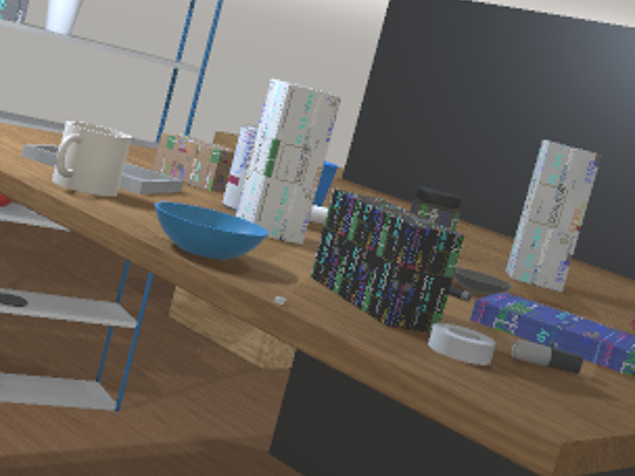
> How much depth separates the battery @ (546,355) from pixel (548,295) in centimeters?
~49 centimetres
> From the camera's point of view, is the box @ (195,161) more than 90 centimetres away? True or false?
true
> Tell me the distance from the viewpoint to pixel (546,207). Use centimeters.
~161 centimetres
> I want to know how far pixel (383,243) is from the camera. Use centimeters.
~109 centimetres
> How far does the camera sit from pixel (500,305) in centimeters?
~121 centimetres
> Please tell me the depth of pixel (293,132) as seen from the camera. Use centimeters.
~138 centimetres
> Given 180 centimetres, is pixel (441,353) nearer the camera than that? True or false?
true
